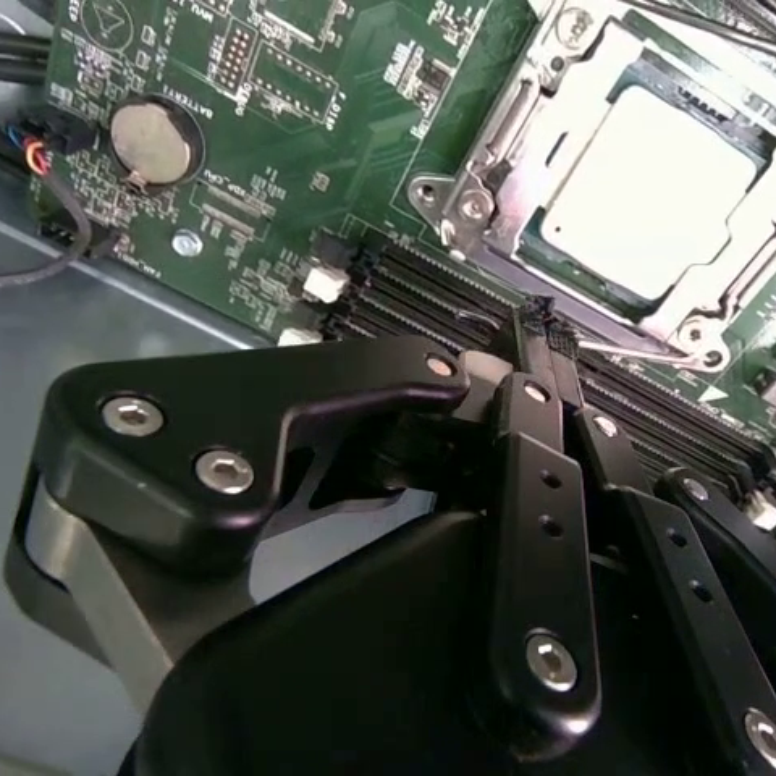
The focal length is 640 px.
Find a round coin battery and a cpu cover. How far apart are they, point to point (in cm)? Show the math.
Round coin battery: pixel (151, 139), depth ~ 15.9 cm
Cpu cover: pixel (489, 162), depth ~ 15.6 cm
Difference in the image plane ~ 8.5 cm
Depth difference = 15.9 - 15.6 = 0.3 cm
Total distance = sqrt(difference in the image plane**2 + depth difference**2) = sqrt(8.5**2 + 0.3**2) = 8.5 cm
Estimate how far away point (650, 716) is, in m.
0.071
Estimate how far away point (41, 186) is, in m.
0.173
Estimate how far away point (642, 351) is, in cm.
18.6
